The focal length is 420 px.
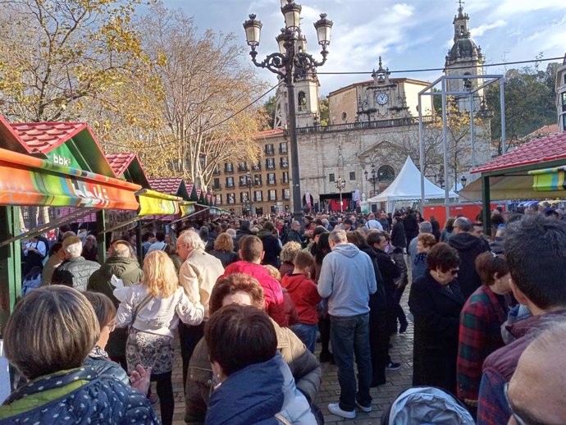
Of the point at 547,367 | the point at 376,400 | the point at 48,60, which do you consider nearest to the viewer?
the point at 547,367

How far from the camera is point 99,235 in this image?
6.27 metres

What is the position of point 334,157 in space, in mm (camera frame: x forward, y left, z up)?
(59031, -7280, 7746)

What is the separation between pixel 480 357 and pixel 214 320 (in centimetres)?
175

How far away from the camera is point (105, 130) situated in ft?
38.7

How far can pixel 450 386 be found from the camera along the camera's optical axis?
326 cm

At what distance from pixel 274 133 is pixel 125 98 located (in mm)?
52123

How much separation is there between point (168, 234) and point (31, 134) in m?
5.46

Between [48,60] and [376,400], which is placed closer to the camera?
[376,400]

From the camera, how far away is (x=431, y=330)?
10.6ft

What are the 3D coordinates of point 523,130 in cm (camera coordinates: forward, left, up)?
(4828, -2796, 948)

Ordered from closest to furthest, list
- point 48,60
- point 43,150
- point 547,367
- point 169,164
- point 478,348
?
1. point 547,367
2. point 478,348
3. point 43,150
4. point 48,60
5. point 169,164

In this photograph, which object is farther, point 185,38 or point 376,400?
point 185,38

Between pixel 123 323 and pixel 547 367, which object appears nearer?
pixel 547 367

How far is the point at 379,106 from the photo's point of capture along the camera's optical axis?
2537 inches

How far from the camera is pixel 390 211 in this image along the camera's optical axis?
22.2 metres

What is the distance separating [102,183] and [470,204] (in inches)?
567

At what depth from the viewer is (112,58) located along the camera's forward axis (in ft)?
37.9

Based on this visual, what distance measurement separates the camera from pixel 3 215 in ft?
11.8

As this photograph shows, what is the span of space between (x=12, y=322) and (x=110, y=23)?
10.5 m

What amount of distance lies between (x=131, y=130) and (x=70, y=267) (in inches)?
538

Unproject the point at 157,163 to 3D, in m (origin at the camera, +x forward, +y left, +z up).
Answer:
(17.78, 5.35, 2.09)

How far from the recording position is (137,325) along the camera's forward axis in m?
3.61
